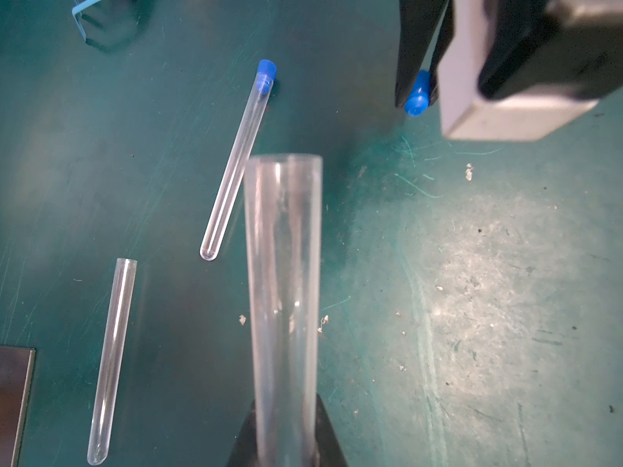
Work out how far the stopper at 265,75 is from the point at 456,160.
157 millimetres.
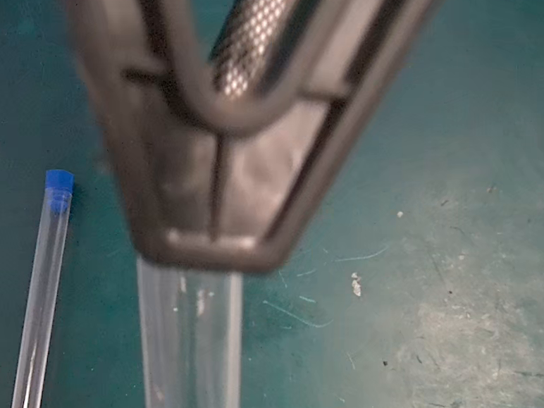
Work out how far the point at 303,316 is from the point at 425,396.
66 millimetres.
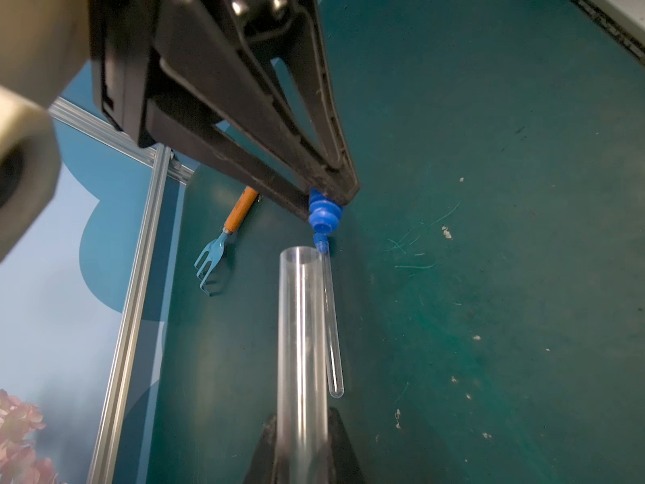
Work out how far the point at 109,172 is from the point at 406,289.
706 millimetres.
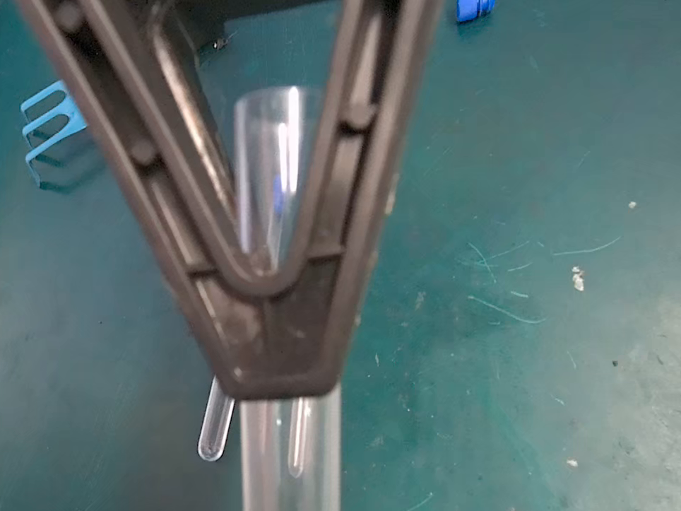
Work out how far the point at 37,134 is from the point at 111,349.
200 millimetres.
